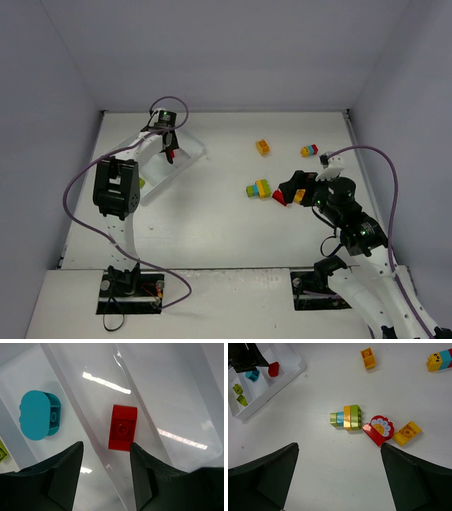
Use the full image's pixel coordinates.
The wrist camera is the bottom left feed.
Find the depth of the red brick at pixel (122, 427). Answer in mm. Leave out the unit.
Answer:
176
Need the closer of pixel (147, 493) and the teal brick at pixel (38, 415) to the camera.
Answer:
pixel (147, 493)
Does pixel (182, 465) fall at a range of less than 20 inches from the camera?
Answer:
yes
